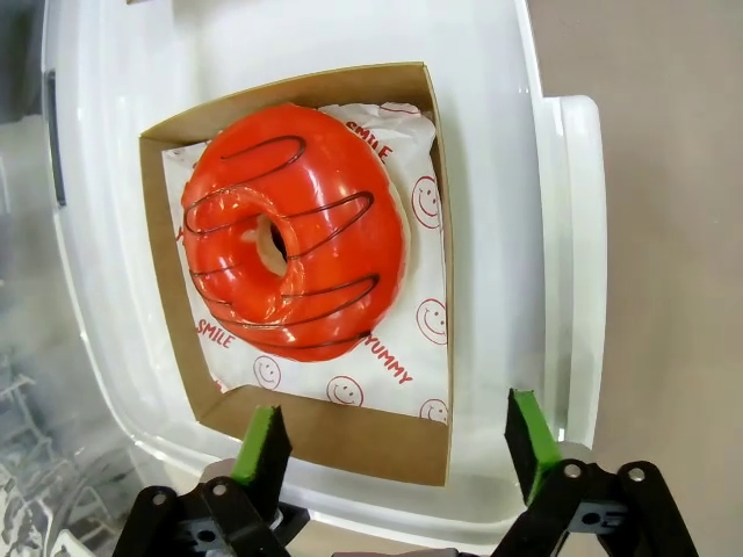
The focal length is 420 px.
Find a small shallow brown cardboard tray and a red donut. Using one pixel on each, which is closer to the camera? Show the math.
Small shallow brown cardboard tray: at (367, 441), depth ≈ 16.8 cm
Red donut: at (295, 232), depth ≈ 12.6 cm
Comparison: 12.6 < 16.8
Closer to the camera: red donut
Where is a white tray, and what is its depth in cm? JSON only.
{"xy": [135, 64], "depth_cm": 18.9}
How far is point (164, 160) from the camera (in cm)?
16.5
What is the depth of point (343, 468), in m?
0.160
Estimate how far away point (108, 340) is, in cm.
25.6
